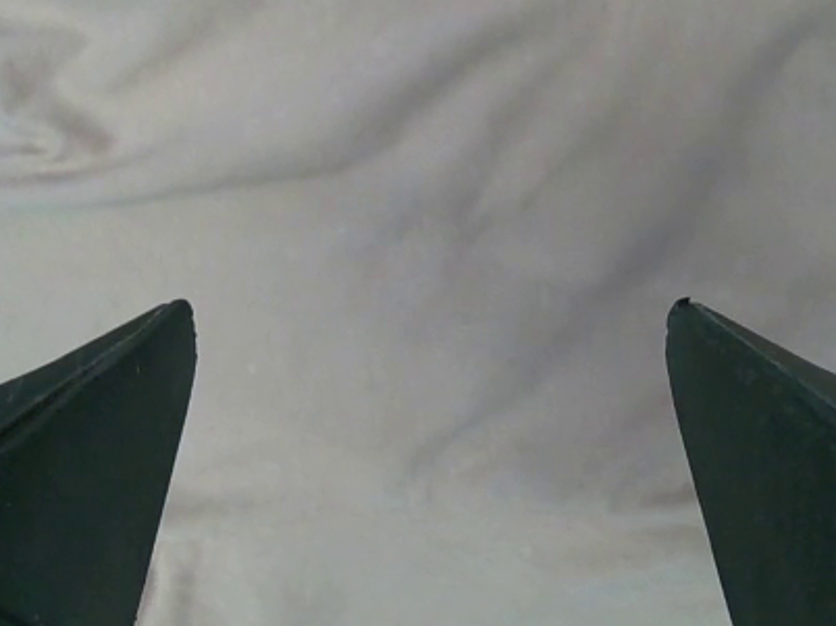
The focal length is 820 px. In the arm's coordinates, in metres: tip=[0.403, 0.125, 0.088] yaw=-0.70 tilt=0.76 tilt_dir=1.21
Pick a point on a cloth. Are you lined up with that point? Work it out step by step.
Cloth: pixel (435, 44)
Spot straight below the gripper: (516, 248)
Gap right in the image ~ -0.022 m
Gap up in the image ~ 0.054 m
Image right, in the arm's axes = (cos(yaw), sin(yaw)) = (cos(-0.70), sin(-0.70)) = (0.765, -0.644)
Image up, in the arm's axes = (-sin(yaw), cos(yaw)) = (0.644, 0.765)
Move = gap right * image right + gap up * image up = -0.022 * (0.765, -0.644) + 0.054 * (0.644, 0.765) = (0.018, 0.055) m
Goal = tip + move = (0.403, 0.125) + (0.018, 0.055) = (0.421, 0.180) m
Distance to move = sqrt(0.018**2 + 0.055**2) = 0.058 m
Lined up (within 0.02 m)? 0.058 >= 0.02, so no
